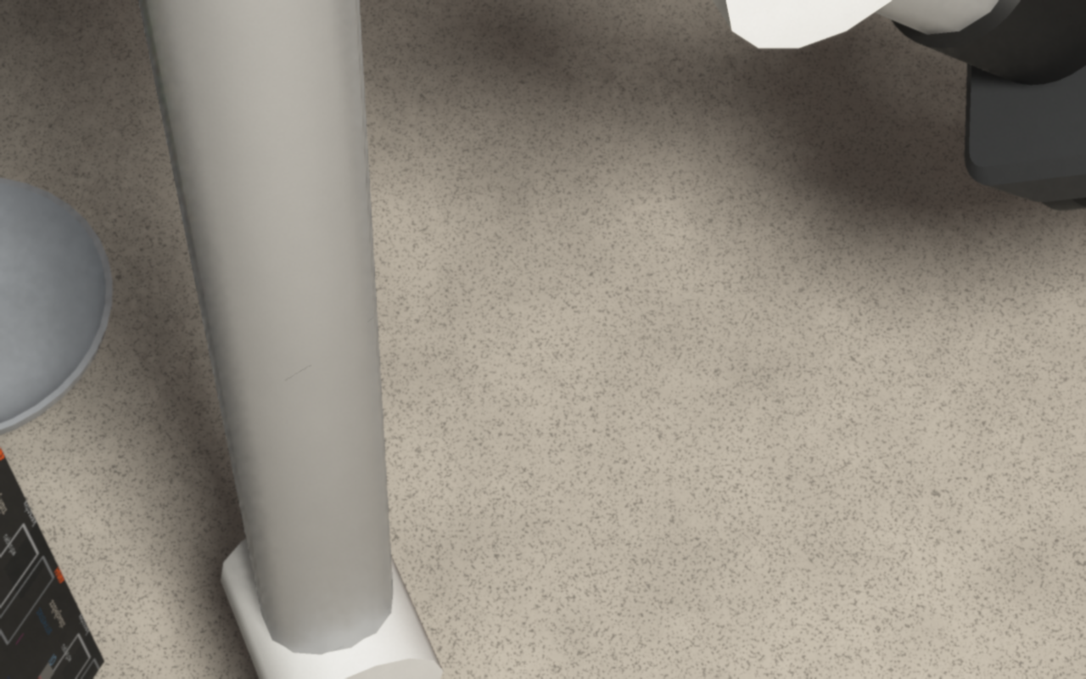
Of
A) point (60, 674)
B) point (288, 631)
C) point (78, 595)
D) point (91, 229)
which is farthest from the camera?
point (91, 229)

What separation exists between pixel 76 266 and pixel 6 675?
0.750 feet

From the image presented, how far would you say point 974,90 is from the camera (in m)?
0.522

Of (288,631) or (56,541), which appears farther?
(56,541)

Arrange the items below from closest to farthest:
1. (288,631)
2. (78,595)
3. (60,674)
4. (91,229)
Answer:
(288,631) < (60,674) < (78,595) < (91,229)

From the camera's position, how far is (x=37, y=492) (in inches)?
32.91

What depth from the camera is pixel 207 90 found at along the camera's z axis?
0.362 meters

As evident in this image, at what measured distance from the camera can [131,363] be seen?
87.0cm

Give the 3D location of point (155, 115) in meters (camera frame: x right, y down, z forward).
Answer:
(-0.191, -0.110, 0.944)

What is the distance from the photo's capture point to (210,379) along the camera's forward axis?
0.866 metres

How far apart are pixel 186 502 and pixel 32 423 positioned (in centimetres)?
8.2

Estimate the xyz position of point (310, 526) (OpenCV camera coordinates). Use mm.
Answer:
(-62, 50, 514)

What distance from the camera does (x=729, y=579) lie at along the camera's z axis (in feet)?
2.685

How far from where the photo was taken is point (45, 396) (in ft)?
2.773

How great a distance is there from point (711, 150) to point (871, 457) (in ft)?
0.590

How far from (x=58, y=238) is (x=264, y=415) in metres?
0.448

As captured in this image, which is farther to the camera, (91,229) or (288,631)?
(91,229)

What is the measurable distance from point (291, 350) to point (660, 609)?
1.322 feet

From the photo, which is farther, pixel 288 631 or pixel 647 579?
pixel 647 579

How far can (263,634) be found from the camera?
602 millimetres

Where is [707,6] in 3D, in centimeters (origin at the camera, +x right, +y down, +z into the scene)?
(8.4, -17.1, 98.5)

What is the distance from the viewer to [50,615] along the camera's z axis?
726 mm

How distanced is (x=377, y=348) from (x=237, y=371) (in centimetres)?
4.1
